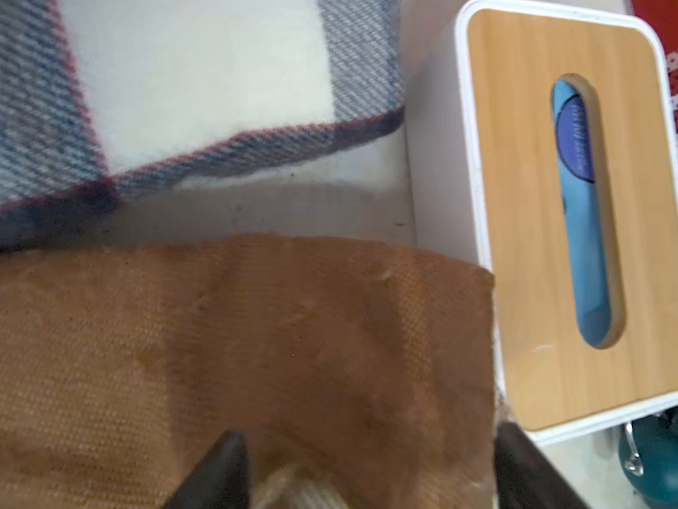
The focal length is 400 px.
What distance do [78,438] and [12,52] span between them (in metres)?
0.11

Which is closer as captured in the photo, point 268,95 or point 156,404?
point 156,404

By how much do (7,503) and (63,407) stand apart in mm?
26

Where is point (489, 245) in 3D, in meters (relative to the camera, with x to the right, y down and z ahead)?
(0.064, -0.004, 0.165)

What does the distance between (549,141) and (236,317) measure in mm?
155

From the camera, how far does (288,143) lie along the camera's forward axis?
0.17m

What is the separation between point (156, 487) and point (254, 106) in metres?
0.12

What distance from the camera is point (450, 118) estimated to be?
176 millimetres

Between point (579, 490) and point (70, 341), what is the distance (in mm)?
273

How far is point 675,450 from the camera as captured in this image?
0.21m

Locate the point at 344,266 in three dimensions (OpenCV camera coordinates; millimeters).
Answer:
(2, 4, 143)

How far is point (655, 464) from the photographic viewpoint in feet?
0.69

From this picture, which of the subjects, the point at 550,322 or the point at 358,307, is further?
the point at 550,322

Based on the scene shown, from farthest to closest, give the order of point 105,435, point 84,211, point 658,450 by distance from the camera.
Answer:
point 658,450
point 84,211
point 105,435

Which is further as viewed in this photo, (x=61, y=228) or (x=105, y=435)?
(x=61, y=228)

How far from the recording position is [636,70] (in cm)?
19.5

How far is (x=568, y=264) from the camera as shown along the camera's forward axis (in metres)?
0.17

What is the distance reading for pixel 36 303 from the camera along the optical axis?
132 mm

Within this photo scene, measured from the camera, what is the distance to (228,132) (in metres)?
0.15

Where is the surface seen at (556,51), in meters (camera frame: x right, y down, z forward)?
(0.105, -0.092, 0.183)

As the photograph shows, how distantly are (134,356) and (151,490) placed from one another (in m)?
0.04

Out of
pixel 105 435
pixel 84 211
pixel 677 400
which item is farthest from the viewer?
pixel 677 400

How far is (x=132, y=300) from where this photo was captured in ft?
0.45
